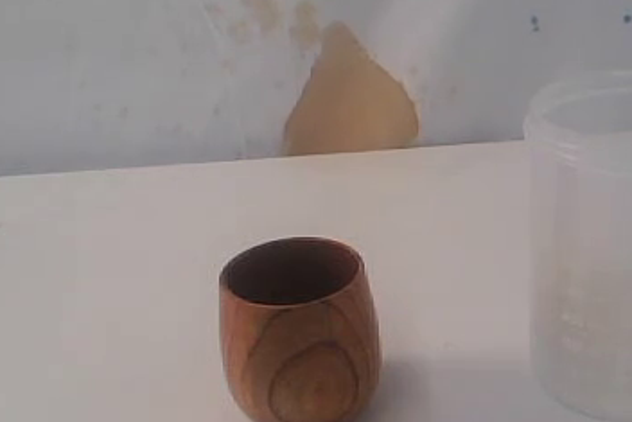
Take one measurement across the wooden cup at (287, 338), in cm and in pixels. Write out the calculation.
Physical size ≈ 6.8 cm
Edges: (223, 346), (377, 329)
Size in pixels = √((377 − 223)² + (346 − 329)²) = 155 px
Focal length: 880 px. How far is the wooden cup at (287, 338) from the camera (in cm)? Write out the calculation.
Distance = focal length × physical size ÷ size in pixels = 880 × 6.8 ÷ 155 = 38.6 cm
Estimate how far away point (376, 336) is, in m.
0.401
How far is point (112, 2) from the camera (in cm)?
67.7
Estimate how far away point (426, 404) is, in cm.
42.6
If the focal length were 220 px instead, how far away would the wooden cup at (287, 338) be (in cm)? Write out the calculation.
Distance = focal length × physical size ÷ size in pixels = 220 × 6.8 ÷ 155 = 9.7 cm
